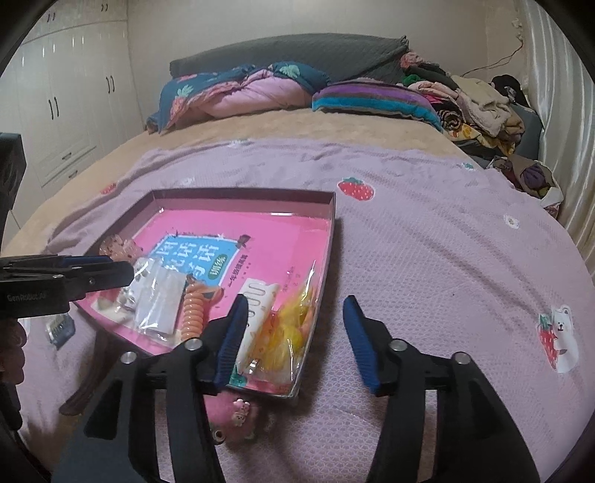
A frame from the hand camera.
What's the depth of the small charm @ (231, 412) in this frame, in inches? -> 4.0 inches
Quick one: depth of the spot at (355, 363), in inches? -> 5.7 inches
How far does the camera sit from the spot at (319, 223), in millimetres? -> 278 millimetres
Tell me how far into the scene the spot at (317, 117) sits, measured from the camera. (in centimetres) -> 82.5 centimetres
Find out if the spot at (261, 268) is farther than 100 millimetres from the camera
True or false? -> True
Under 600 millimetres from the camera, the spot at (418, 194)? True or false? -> True
